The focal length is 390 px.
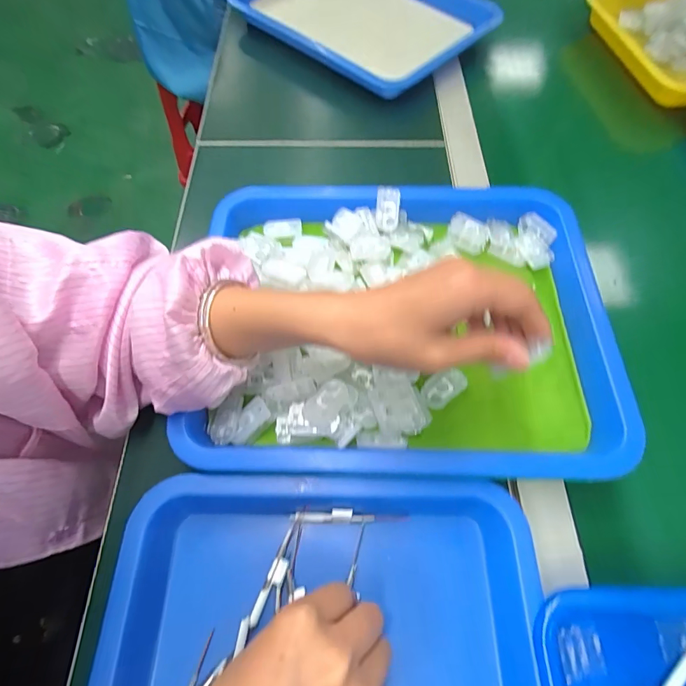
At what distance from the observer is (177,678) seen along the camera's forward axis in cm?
24.0

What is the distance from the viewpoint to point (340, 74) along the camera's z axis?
502mm

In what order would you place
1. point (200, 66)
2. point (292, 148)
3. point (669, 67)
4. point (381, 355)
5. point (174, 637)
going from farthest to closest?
point (200, 66), point (669, 67), point (292, 148), point (174, 637), point (381, 355)

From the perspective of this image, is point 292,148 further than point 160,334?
Yes

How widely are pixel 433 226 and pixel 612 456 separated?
238 millimetres

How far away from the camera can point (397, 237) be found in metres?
0.369

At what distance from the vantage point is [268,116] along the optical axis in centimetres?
61.2

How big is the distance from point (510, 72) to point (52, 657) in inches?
106.20

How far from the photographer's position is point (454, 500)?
27.0 cm

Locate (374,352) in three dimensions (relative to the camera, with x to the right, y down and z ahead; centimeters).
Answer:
(1.8, 0.5, 21.8)

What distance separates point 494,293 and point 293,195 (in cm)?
24.1

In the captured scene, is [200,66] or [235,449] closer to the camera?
[235,449]

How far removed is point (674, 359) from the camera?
2.806 ft

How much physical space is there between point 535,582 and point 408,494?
3.58 inches

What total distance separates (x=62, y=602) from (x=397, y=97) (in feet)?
2.052

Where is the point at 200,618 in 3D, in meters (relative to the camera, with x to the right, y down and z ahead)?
(-0.094, 0.182, 0.258)

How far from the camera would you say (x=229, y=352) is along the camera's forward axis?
26.5cm

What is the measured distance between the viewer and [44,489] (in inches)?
10.01

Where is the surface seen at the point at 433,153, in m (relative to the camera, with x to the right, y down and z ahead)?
(0.111, -0.232, 0.478)

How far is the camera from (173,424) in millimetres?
272

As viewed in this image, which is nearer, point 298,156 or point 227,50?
point 298,156

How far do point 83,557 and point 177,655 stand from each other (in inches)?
5.25

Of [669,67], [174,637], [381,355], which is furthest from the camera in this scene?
[669,67]
